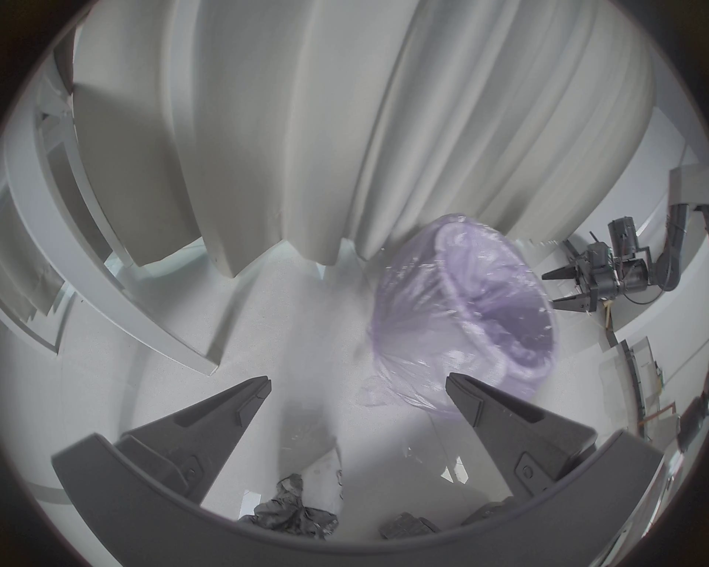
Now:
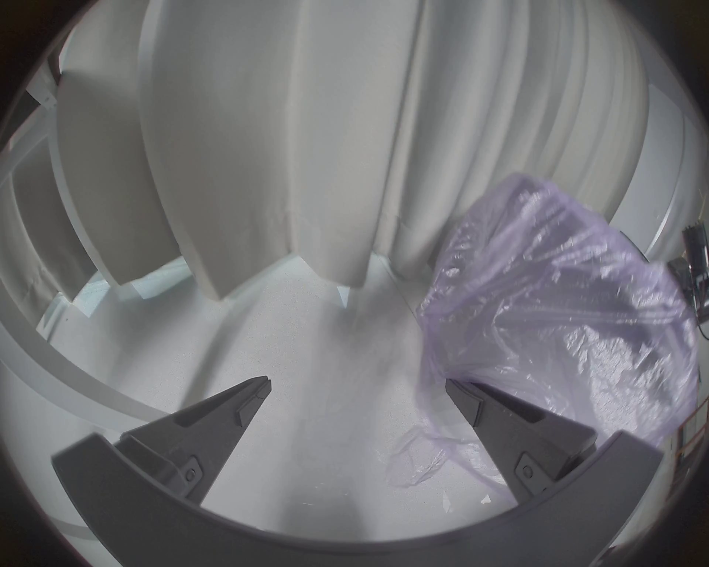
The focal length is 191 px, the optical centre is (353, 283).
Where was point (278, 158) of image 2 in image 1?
[276, 175]
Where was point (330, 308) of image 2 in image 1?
[311, 280]
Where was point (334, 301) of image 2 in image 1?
[313, 275]
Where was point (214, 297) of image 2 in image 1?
[229, 275]
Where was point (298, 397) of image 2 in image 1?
[291, 338]
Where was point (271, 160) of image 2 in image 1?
[272, 177]
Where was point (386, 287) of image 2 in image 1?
[352, 264]
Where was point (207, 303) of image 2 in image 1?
[222, 279]
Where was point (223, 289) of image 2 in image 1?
[237, 270]
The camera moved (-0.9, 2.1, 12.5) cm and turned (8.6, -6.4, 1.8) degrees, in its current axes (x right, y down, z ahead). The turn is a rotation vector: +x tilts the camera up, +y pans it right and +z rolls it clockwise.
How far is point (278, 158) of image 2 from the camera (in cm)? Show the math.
In image 1: (276, 175)
Lens distortion: too large to triangulate
Depth ≈ 21.1 cm
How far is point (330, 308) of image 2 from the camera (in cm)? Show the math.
In image 1: (311, 280)
Lens distortion: small
With the camera's turn undone = (311, 280) rotated by (-8.6, 6.4, -1.8) degrees = (333, 310)
Shift in x = 333 - 330 = 3 px, too small to triangulate
Depth ≈ 29.4 cm
